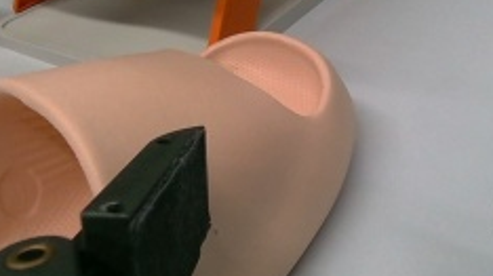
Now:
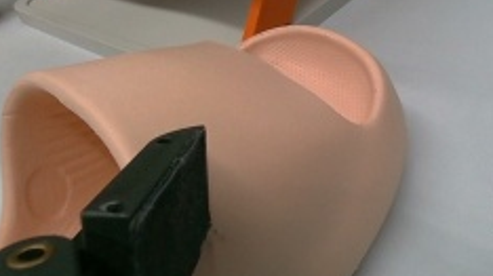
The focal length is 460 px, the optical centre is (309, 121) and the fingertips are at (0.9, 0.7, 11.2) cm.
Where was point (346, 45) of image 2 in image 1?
[298, 47]
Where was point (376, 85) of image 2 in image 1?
[324, 81]
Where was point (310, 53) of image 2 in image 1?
[267, 57]
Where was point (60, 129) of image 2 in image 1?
[27, 133]
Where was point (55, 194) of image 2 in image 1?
[26, 194]
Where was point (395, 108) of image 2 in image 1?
[343, 102]
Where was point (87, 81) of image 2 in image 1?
[52, 86]
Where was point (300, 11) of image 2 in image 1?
[262, 21]
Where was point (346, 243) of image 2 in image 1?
[296, 223]
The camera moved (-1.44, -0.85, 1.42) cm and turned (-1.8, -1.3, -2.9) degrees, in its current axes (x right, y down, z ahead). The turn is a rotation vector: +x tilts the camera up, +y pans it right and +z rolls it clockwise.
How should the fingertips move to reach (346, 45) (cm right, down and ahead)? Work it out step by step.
In image 1: (298, 47)
Lens distortion: small
Without the rotation = (298, 47) rotated by (1.8, 1.3, 2.9) degrees = (313, 32)
Parallax in x = 313 - 346 = -33 px
Pixels from centre = 313 - 309 = 4 px
Depth = (focal length × move right - pixels from centre × move ahead) / parallax = (460 × (-1.44) - 4 × 1.42) / (-33) = (-662.4 - 5.68) / (-33) = -668.08 / (-33) = 20.2 cm
Right of the camera = (x - centre x) × depth / focal length = (346 - 309) × 20.2 / 460 = 1.6 cm
Down from the camera = (y - centre y) × depth / focal length = (45 - 121) × 20.2 / 460 = -3.3 cm
From the fingertips = (right, down, depth) - fingertips = (1.6, -3.3, 20.2) - (0.9, 0.7, 11.2) = (0.7, -4.0, 9.0) cm
Would closing now pinch that exact spot? no
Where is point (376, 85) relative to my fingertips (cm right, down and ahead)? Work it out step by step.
In image 1: (324, 81)
Lens distortion: small
Without the rotation = (324, 81) rotated by (1.8, 1.3, 2.9) degrees = (337, 67)
Parallax in x = 337 - 376 = -39 px
Pixels from centre = 337 - 309 = 28 px
Depth = (focal length × move right - pixels from centre × move ahead) / parallax = (460 × (-1.44) - 28 × 1.42) / (-39) = (-662.4 - 39.76) / (-39) = -702.16 / (-39) = 18.0 cm
Right of the camera = (x - centre x) × depth / focal length = (376 - 309) × 18.0 / 460 = 2.6 cm
Down from the camera = (y - centre y) × depth / focal length = (85 - 121) × 18.0 / 460 = -1.4 cm
From the fingertips = (right, down, depth) - fingertips = (2.6, -1.4, 18.0) - (0.9, 0.7, 11.2) = (1.7, -2.1, 6.8) cm
Would closing now pinch that exact spot? no
